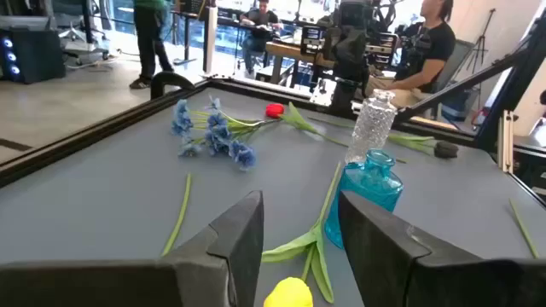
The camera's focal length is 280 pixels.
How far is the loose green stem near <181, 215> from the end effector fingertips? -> about 23.6 cm
